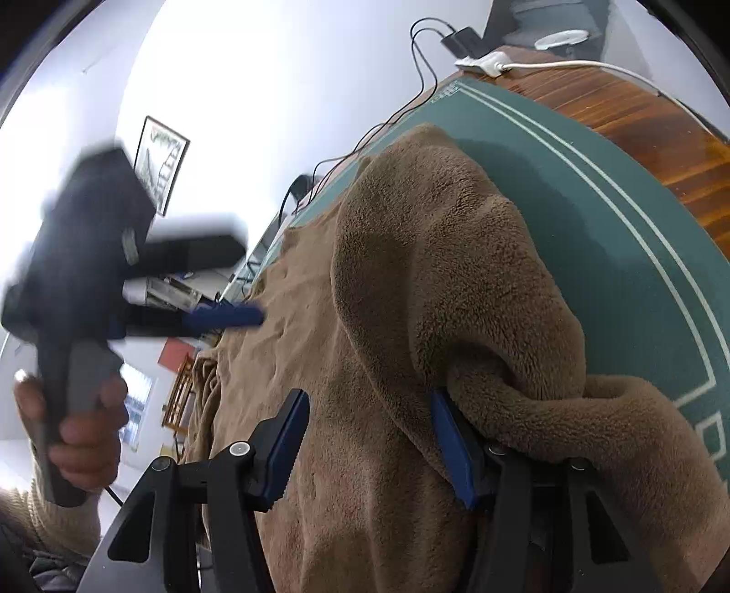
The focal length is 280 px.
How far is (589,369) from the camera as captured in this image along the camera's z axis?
0.09 metres

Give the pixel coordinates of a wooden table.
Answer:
[639,119]

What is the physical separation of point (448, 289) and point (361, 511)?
119 mm

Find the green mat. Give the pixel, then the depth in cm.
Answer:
(593,237), 10.6 cm

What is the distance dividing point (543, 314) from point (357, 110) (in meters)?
2.19

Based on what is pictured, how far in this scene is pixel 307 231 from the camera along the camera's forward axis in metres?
0.48

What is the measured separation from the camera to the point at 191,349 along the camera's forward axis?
13.339ft

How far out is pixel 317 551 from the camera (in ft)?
0.41

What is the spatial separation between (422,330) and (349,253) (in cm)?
4.6

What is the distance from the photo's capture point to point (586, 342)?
0.09 metres

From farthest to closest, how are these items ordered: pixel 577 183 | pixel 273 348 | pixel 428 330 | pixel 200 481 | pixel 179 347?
1. pixel 179 347
2. pixel 273 348
3. pixel 577 183
4. pixel 428 330
5. pixel 200 481

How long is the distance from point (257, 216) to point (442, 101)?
266.0 cm

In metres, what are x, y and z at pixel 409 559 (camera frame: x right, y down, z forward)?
(0.017, 0.101, 0.089)

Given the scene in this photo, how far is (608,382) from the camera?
7.6cm

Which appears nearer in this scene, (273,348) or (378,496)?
(378,496)

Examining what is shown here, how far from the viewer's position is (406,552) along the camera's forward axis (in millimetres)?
92

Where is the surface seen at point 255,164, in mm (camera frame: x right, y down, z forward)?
(-1013, -1410, 2079)

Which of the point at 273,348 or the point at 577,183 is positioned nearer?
the point at 577,183

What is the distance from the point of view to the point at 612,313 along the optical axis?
0.286 feet
